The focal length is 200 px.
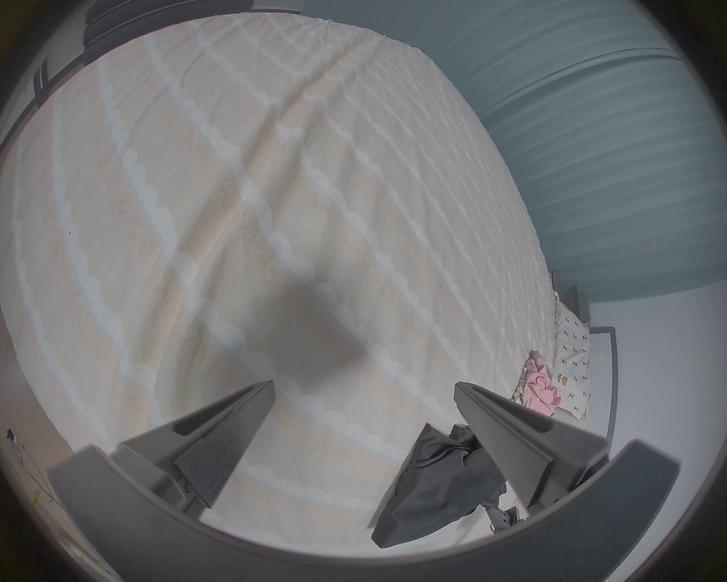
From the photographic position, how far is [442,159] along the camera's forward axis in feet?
1.066

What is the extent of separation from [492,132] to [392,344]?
1437 mm

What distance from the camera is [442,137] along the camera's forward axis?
354 mm

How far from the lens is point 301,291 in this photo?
0.157 meters

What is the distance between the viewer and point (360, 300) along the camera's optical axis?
18.8cm

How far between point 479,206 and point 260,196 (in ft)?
1.459

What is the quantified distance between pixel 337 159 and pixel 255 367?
0.712 ft

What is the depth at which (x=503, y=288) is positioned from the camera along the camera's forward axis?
1.314 feet

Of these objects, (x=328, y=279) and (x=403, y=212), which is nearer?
(x=328, y=279)

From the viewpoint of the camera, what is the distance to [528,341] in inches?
19.68

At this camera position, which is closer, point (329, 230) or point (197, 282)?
point (197, 282)

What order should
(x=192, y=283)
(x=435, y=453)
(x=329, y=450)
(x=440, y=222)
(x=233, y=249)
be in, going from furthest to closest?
1. (x=440, y=222)
2. (x=435, y=453)
3. (x=329, y=450)
4. (x=233, y=249)
5. (x=192, y=283)

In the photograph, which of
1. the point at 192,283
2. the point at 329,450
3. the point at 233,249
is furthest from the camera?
the point at 329,450

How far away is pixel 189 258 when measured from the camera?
108 millimetres

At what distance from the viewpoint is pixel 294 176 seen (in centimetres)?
16.1

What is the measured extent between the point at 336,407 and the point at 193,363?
0.400ft

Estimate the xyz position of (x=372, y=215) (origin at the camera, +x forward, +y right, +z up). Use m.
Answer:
(0.208, 0.012, 0.083)

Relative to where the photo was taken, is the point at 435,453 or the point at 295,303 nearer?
the point at 295,303

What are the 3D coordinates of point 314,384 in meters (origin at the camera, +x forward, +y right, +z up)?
(0.154, -0.040, -0.078)

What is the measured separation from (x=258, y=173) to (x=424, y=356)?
0.260 m

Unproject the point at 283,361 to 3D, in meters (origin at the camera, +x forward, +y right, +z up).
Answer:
(0.143, -0.062, -0.055)

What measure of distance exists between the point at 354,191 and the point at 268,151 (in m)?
0.096

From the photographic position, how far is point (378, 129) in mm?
236
